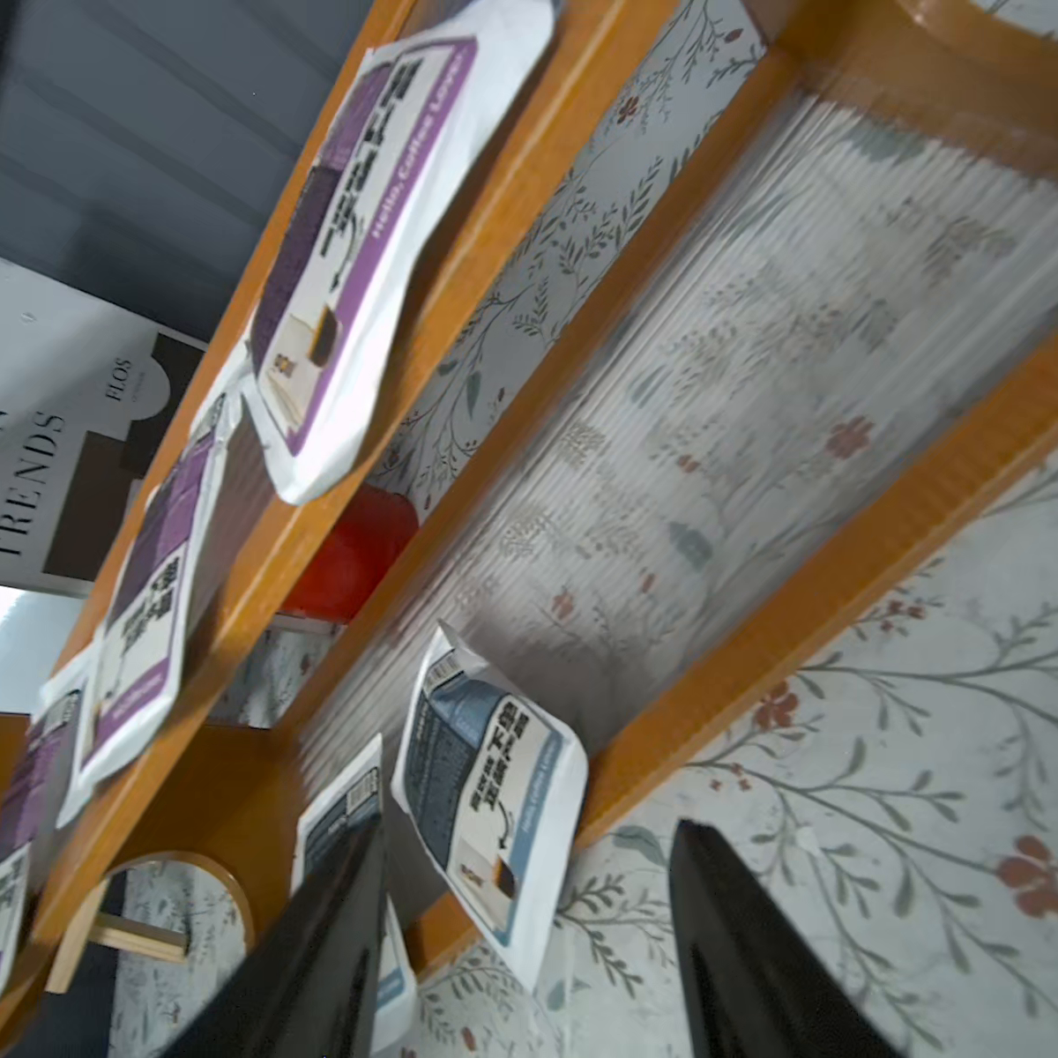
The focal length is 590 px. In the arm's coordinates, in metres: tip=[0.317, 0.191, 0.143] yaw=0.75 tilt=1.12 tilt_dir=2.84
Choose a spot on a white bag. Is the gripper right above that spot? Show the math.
White bag: pixel (428, 100)
Spot straight below the gripper: (852, 840)
Gap right in the image ≈ 0.007 m (as if seen from straight overhead; perspective puts the point's pixel left of the landing spot)
Gap up in the image ≈ 0.128 m
Image right, in the arm's axes = (cos(yaw), sin(yaw)) = (cos(0.75), sin(0.75)) = (0.732, 0.682)
Image up, in the arm's axes = (-sin(yaw), cos(yaw)) = (-0.682, 0.732)
Move = gap right · image right + gap up · image up = 0.007 · (0.732, 0.682) + 0.128 · (-0.682, 0.732) = (-0.082, 0.098) m
Target = tip + move = (0.317, 0.191) + (-0.082, 0.098) = (0.235, 0.289) m
Distance to move = √((-0.082)² + 0.098²) = 0.128 m
Lined up (within 0.02 m)? 0.128 ≥ 0.02, so no
